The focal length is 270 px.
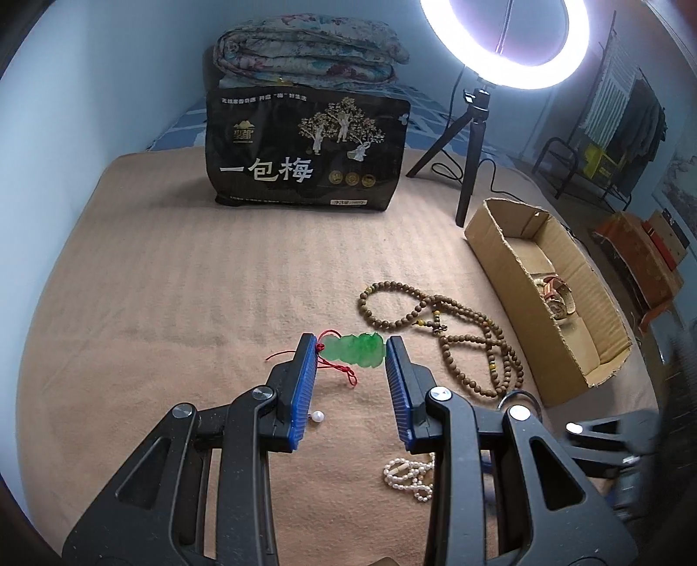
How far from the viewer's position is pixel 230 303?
229 mm

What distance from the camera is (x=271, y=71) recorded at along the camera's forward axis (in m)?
0.75

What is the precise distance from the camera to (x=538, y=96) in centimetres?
130.1

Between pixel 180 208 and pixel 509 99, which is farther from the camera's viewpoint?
pixel 509 99

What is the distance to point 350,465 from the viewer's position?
16.1 cm

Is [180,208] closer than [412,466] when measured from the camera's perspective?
No

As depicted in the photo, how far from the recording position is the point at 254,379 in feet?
0.62

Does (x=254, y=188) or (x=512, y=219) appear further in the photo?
(x=512, y=219)

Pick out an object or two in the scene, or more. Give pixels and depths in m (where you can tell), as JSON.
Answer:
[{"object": "pearl necklace", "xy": [410, 475]}, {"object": "tripod", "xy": [471, 153], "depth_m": 0.328}, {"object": "watch", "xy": [558, 296], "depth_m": 0.270}, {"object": "black printed bag", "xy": [305, 153], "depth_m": 0.287}, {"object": "ring light", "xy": [501, 44]}, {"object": "tan blanket", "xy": [174, 283], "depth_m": 0.228}]

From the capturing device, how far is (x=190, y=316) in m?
0.21

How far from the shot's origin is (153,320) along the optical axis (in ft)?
0.65

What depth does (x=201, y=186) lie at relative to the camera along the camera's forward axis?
329 mm

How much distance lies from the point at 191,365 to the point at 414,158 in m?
0.50

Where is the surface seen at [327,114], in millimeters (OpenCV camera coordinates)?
(-25, -176, 258)

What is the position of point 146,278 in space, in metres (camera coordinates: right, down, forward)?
(-0.213, 0.004, 0.222)

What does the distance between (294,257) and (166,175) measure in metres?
0.28

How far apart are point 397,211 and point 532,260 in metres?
0.22

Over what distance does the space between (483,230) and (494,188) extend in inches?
10.50
